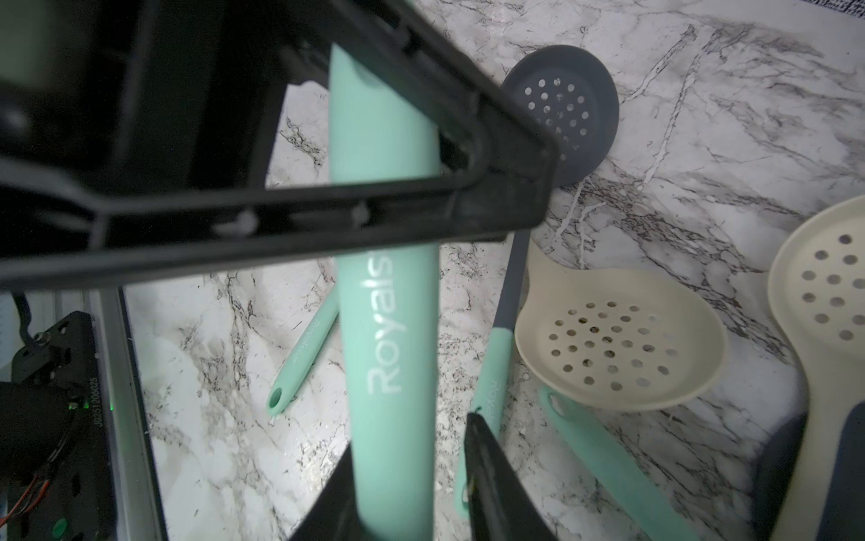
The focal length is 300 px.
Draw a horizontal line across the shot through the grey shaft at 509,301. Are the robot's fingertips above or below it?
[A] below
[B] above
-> A
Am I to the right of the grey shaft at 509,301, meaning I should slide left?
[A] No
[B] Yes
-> A
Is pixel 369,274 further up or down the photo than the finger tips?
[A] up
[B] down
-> A
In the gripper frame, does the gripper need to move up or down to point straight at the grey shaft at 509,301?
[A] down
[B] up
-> A
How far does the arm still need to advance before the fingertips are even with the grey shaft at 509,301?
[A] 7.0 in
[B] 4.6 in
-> B
